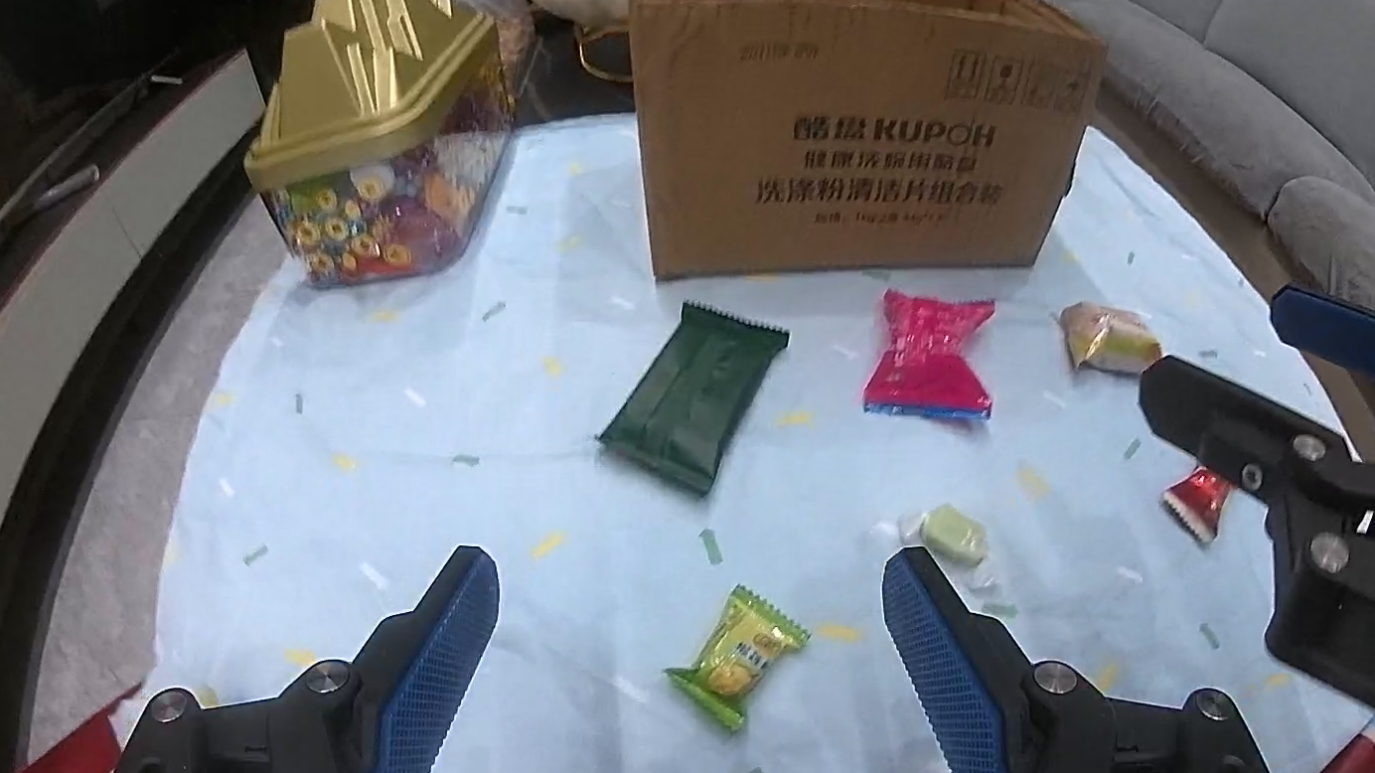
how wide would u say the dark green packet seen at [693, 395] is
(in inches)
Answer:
~1.8 in
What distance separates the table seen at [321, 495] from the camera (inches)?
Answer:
~9.3 in
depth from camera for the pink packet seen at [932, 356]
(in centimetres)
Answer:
~24.8 cm
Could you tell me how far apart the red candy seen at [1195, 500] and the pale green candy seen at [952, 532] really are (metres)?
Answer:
~0.133 m
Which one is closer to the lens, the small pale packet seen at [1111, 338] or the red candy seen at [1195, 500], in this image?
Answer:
The red candy
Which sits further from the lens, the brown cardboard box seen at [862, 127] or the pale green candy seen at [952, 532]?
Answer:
The brown cardboard box
